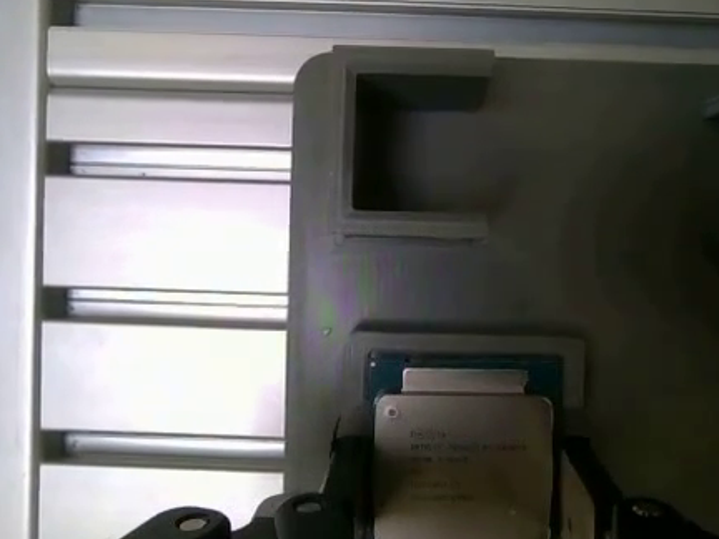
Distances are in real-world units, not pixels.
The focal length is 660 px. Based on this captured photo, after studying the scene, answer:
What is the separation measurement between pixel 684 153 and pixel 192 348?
0.141 meters

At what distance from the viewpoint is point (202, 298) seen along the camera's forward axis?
184 millimetres

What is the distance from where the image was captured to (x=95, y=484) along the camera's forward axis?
188mm

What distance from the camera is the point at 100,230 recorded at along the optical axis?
184 millimetres

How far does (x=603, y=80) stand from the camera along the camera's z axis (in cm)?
16.5

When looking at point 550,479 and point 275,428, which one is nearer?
point 550,479

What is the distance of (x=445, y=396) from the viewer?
0.154 metres

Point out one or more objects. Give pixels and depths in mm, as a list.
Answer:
- cpu (465, 473): 154 mm
- grey fixture pocket (468, 350): 163 mm

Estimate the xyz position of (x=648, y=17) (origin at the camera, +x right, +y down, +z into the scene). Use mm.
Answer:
(78, -68, 171)

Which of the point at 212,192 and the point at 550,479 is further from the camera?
the point at 212,192

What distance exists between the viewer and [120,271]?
184 mm

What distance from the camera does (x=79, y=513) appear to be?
18.9cm

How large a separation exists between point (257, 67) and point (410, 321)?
8.0cm

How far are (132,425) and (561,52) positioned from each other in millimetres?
155

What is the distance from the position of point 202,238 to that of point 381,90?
0.067 meters

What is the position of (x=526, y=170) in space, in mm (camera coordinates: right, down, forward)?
(43, -26, 167)

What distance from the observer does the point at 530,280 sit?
0.553 ft
